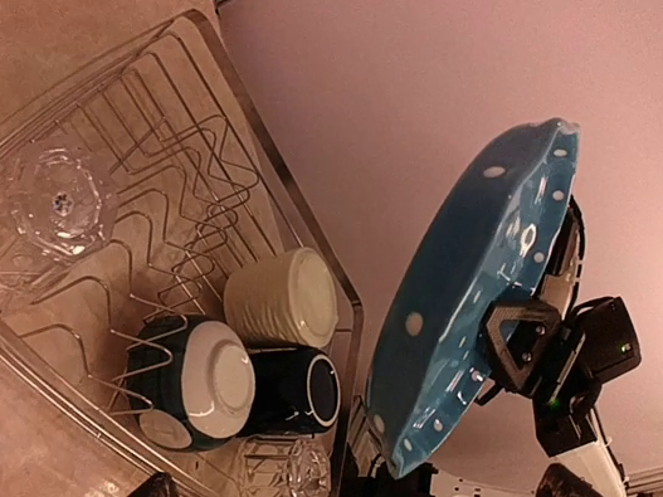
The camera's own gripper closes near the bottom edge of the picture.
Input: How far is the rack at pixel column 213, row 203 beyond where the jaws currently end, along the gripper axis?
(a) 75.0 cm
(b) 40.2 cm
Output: b
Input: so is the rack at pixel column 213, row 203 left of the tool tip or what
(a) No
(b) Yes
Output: b
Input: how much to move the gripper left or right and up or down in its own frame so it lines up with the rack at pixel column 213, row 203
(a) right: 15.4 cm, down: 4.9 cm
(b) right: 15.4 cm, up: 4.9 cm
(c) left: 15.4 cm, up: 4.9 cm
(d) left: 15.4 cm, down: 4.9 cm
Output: d
